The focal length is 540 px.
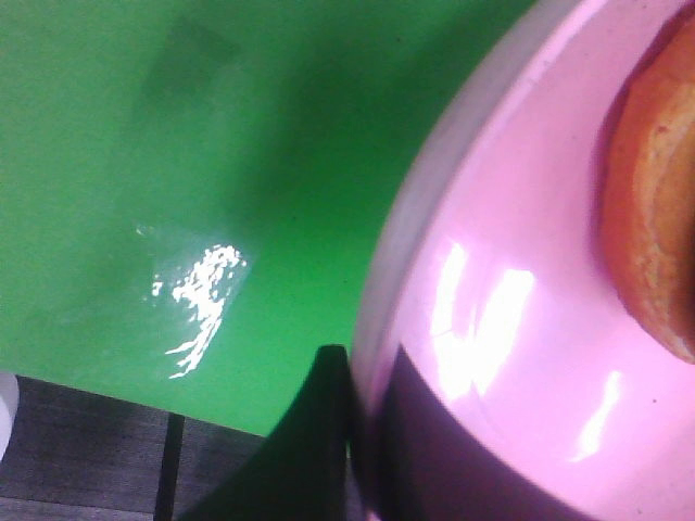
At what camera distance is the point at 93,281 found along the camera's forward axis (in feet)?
0.574

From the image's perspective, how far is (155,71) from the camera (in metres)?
0.157

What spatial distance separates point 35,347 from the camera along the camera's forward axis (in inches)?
6.94

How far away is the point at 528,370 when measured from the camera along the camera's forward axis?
0.133m

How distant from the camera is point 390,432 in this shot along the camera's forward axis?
0.277 ft

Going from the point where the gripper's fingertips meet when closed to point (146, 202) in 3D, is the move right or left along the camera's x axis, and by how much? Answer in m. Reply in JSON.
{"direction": "left", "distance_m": 0.068}

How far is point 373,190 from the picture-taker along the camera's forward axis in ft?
0.652

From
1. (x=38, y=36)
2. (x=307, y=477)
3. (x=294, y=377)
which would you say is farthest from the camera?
(x=294, y=377)

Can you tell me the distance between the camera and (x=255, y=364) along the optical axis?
0.682 feet

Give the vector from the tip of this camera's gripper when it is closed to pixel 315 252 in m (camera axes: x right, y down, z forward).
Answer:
(-0.017, -0.035, 0.084)

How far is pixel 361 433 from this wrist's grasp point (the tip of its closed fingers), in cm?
2.3

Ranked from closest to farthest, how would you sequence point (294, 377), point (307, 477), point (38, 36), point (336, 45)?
point (307, 477) < point (38, 36) < point (336, 45) < point (294, 377)

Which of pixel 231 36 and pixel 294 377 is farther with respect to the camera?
pixel 294 377

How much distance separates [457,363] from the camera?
0.123 metres

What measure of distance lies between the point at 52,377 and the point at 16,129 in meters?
0.082

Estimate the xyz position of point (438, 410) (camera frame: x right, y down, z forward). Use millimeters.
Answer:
(14, 27, 87)

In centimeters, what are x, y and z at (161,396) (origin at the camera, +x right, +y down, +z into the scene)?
(-6.8, 5.7, 19.8)

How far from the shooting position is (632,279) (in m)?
0.127

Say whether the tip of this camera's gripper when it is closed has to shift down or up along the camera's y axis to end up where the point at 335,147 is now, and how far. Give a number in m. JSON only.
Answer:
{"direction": "up", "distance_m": 0.071}

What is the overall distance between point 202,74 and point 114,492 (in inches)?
36.15

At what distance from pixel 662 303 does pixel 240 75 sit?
13.0 centimetres

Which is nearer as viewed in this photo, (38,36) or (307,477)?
(307,477)

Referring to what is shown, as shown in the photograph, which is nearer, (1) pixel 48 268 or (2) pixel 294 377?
(1) pixel 48 268

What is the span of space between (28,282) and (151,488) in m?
0.871

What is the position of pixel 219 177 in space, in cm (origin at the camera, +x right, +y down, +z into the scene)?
(-4.2, -2.1, 17.6)

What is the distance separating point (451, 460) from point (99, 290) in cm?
14.0

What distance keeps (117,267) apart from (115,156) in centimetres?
3.6
